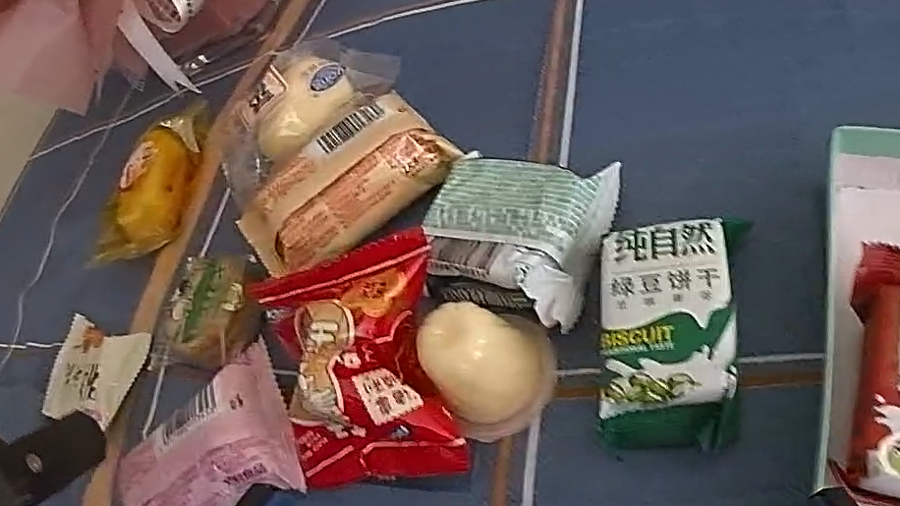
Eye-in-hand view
Prompt: Ignoring the half of the frame that the green biscuit pack is missing from, which half remains to look at, right or left?
Response: Right.

Prompt: Cutting the print down the middle and keeping only the left piece, would you still have most of the green biscuit pack?
Response: No.

